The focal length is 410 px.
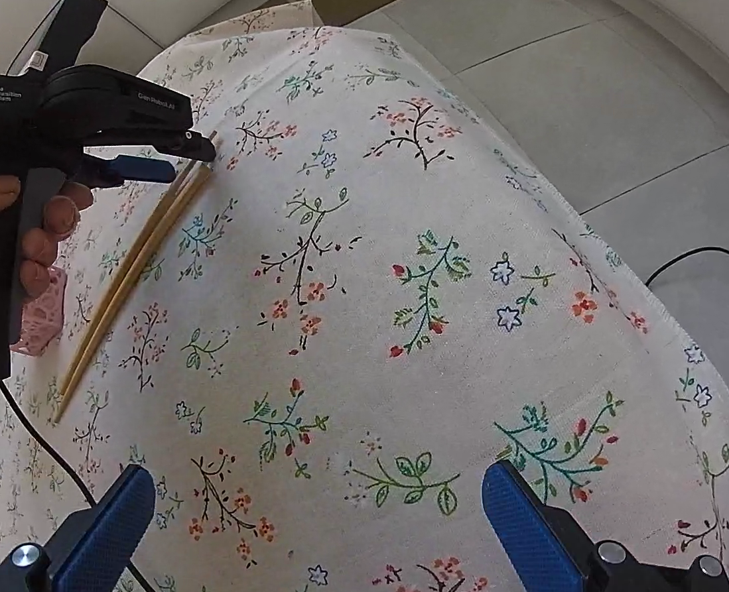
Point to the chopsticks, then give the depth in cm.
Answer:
(134, 269), 25.2 cm

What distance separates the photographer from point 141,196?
293 mm

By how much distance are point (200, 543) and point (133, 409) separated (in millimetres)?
96

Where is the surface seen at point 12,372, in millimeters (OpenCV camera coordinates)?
(-398, 72, 332)

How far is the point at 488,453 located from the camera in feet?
0.43

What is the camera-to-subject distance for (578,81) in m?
0.46

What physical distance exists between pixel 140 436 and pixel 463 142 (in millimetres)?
239

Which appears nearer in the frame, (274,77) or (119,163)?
(119,163)

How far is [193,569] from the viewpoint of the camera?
16.1cm

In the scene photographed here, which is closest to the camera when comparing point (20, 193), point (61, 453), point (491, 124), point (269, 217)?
point (20, 193)

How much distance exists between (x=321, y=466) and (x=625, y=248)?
0.39 metres

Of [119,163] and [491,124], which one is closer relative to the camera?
[119,163]

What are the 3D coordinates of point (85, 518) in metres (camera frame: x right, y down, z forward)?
(-0.063, 0.049, 0.067)

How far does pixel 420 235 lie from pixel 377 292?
3.1 cm

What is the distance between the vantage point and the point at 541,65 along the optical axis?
496mm

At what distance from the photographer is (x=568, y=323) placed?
0.14 metres

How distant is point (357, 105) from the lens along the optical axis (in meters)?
0.22

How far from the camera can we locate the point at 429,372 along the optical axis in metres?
0.15
